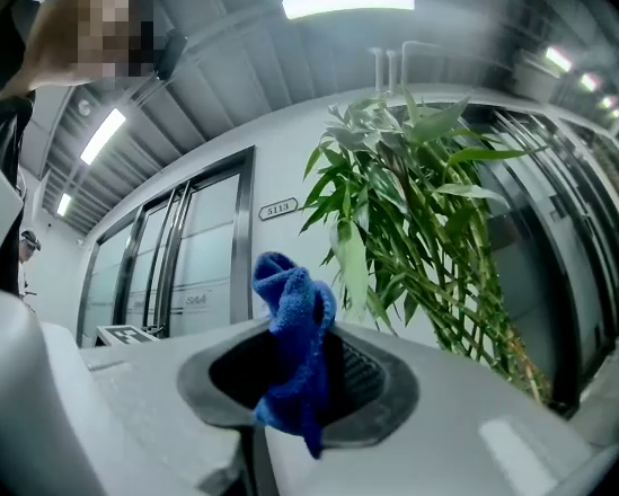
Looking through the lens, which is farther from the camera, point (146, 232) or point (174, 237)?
point (146, 232)

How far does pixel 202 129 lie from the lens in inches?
64.81

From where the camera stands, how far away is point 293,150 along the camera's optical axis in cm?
122.5

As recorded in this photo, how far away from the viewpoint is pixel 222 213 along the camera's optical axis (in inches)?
48.20

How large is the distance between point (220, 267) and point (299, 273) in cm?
111.1

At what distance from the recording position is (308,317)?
8.7cm

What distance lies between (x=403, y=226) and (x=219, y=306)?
3.399ft

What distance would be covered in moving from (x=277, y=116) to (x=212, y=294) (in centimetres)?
186.9

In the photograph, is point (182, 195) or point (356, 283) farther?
point (182, 195)

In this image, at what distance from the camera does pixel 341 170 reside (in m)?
0.482

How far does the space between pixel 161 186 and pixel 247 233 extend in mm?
1808

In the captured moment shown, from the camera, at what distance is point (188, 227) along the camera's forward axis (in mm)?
1291

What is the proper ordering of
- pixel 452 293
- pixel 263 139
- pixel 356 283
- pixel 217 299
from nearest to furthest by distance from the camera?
pixel 356 283, pixel 452 293, pixel 217 299, pixel 263 139

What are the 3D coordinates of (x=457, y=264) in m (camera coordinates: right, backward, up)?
(0.286, -0.273, -0.035)

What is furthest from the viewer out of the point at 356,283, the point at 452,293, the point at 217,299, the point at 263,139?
the point at 263,139

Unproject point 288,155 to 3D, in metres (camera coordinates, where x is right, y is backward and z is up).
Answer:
(-0.166, -1.222, 0.732)

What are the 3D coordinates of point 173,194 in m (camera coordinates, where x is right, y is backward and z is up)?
(-1.441, -1.446, 0.551)

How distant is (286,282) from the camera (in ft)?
0.303

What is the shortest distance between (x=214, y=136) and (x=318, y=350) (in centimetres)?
259.3

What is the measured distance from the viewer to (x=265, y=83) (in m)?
1.353

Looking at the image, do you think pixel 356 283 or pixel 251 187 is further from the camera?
pixel 251 187

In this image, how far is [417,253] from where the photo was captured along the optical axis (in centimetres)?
35.3

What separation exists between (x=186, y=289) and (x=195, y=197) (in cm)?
90.4
